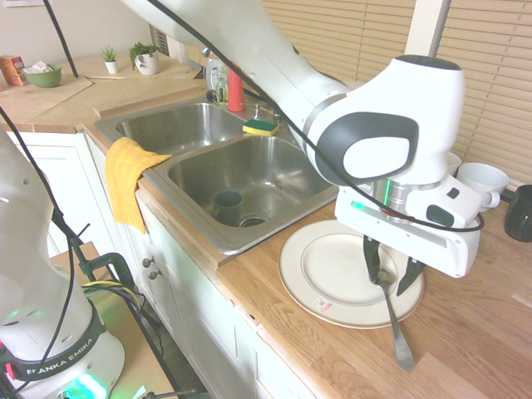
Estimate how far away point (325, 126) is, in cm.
32.8
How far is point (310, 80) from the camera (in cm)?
41.0
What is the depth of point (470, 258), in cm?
38.4
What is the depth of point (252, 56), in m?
0.37
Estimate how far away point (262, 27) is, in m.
0.35
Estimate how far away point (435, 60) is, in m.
0.33
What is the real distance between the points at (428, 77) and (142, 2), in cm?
26.1
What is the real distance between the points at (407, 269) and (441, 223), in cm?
11.9
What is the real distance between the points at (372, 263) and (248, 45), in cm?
36.3
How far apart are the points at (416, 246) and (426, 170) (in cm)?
11.3
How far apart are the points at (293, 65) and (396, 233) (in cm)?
25.8
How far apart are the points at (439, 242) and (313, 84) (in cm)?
24.9
